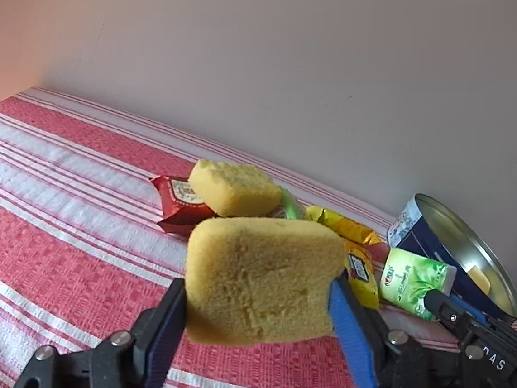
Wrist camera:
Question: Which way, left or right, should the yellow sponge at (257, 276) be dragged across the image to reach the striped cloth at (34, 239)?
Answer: left

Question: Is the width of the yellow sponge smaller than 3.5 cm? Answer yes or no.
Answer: no

